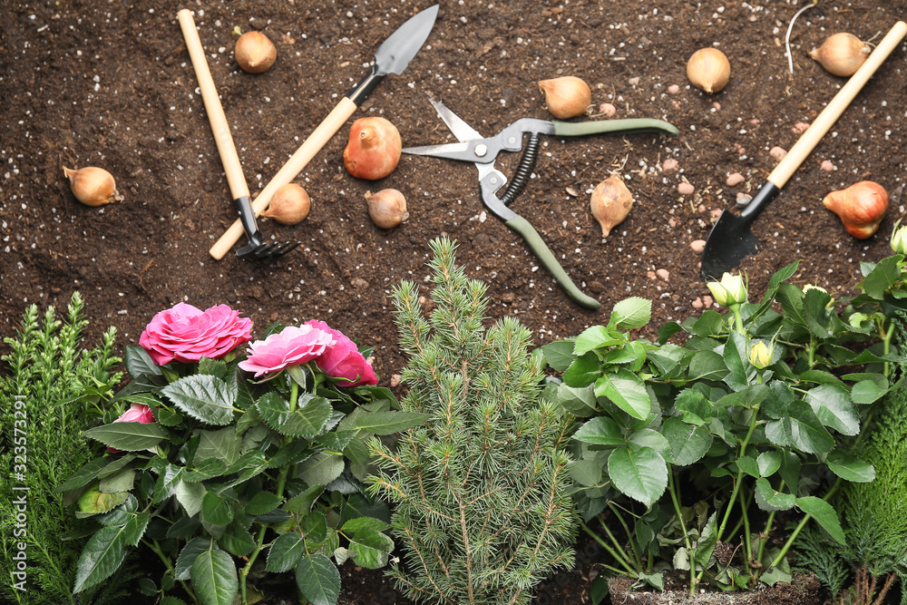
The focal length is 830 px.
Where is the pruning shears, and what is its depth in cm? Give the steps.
Location: (522, 172)
Edge pixels: (408, 148), (677, 131)
Size in pixels = sqrt((677 - 408)**2 + (148 - 131)**2) = 270 px
True size ~ 20.0 cm
Depth = focal length * true size / size in pixels = 830 * 20.0 / 270 = 61.5 cm
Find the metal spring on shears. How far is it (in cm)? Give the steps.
Location: (522, 170)
Edge pixels: (505, 205), (538, 135)
Size in pixels = sqrt((538 - 505)**2 + (205 - 135)**2) = 77 px
True size ~ 5.7 cm
Depth = focal length * true size / size in pixels = 830 * 5.7 / 77 = 61.4 cm
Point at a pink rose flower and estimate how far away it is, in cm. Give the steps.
Location: (194, 334)
Edge pixels: (139, 341), (251, 326)
Size in pixels = sqrt((251 - 139)**2 + (341 - 326)**2) = 113 px
True size ~ 6.5 cm
Depth = focal length * true size / size in pixels = 830 * 6.5 / 113 = 47.7 cm
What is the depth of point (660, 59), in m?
0.63
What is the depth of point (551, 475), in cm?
45.2
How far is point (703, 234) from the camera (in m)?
0.62
